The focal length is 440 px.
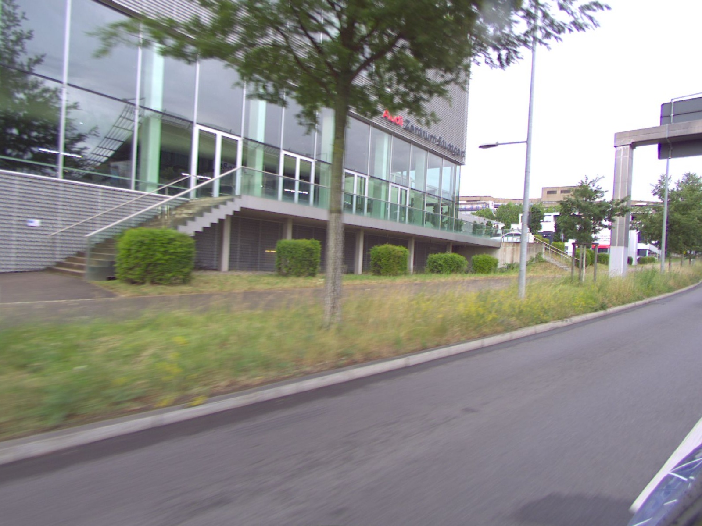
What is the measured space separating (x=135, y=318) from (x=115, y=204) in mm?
11248

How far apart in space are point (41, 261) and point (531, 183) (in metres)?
15.9

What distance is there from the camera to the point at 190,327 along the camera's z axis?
6.59 metres

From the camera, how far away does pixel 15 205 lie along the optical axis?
13.5m

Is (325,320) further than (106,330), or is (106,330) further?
(325,320)

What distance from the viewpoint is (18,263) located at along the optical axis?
44.9 ft

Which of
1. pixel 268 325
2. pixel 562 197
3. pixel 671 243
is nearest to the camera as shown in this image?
pixel 268 325

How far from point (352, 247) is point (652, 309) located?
52.7ft

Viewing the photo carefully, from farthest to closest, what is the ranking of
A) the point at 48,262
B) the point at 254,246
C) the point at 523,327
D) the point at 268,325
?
the point at 254,246, the point at 48,262, the point at 523,327, the point at 268,325

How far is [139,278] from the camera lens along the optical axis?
11.3 m

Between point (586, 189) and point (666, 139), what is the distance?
7543mm

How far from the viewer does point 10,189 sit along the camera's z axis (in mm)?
13457

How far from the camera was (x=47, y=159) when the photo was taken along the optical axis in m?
24.7

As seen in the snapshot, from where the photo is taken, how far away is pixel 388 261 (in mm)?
20525

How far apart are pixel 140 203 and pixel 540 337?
14.8 metres

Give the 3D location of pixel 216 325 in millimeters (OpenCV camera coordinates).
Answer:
(-1888, 833, 6022)

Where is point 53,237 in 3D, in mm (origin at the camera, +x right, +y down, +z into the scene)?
(-10028, -822, 14248)

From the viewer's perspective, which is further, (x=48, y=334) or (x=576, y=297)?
(x=576, y=297)

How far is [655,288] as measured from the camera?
62.8 ft

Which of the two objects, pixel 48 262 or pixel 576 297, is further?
pixel 48 262

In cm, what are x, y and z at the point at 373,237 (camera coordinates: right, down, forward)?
(144, -159, 2851)

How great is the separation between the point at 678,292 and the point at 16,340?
2527cm

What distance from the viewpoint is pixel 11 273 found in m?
13.2
